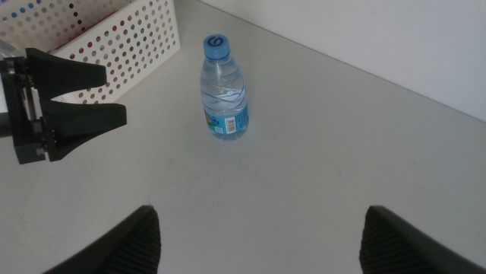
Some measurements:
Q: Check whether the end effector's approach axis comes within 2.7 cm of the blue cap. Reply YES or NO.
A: NO
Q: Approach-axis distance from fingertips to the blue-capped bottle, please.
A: 33.6 cm forward.
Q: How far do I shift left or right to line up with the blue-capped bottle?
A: 3.3 cm left.
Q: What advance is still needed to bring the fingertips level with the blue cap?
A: Approx. 32.7 cm.
